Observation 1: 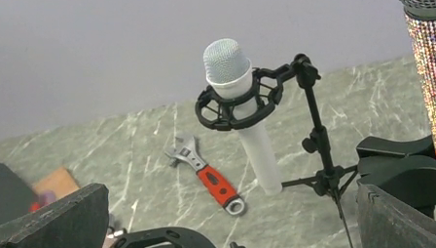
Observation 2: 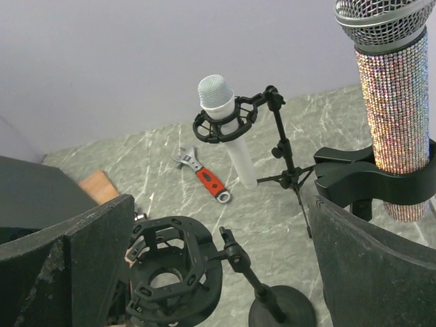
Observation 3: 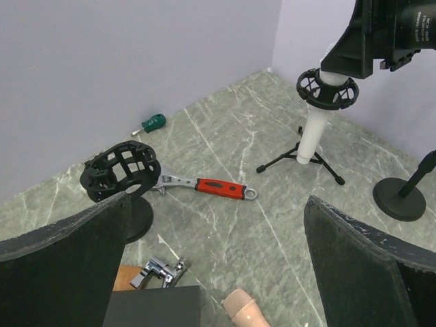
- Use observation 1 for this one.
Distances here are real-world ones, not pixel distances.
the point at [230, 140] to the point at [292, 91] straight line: 17.1 cm.
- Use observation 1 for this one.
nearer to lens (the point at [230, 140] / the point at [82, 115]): The point at [230, 140].
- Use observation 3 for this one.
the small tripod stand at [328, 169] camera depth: 67.0 cm.
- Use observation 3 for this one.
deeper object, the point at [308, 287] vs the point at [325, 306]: The point at [308, 287].
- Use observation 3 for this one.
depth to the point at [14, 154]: 58.2 cm.
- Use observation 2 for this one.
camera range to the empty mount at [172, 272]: 31.2 cm.
